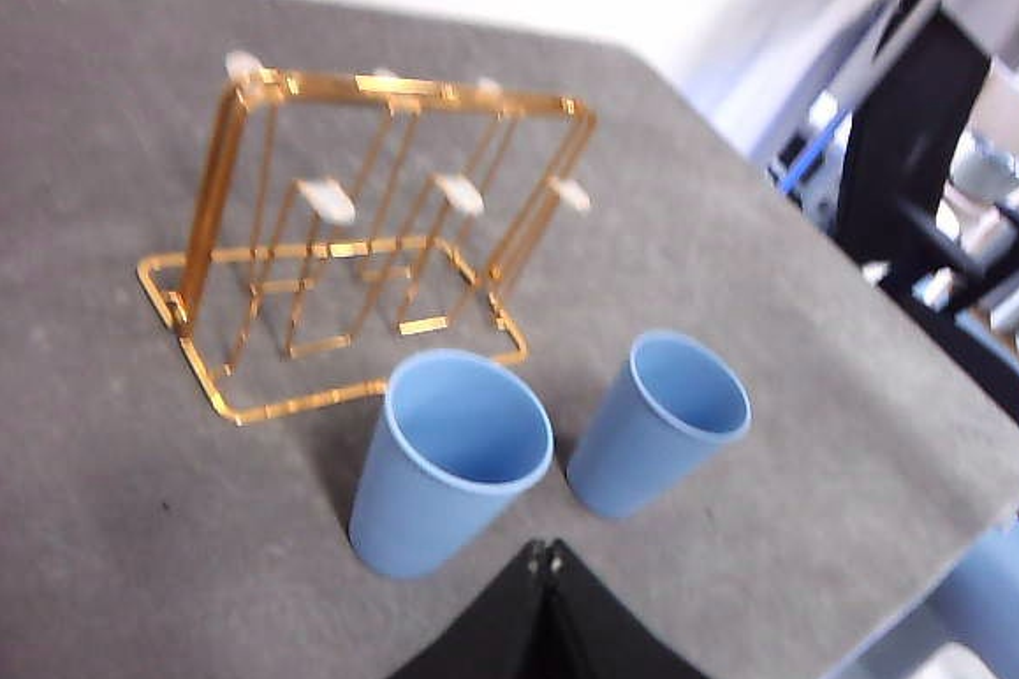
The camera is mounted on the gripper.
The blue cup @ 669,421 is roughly 2.7 inches across.
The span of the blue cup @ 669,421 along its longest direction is 4.8 inches.
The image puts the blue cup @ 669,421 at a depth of 17.7 inches.
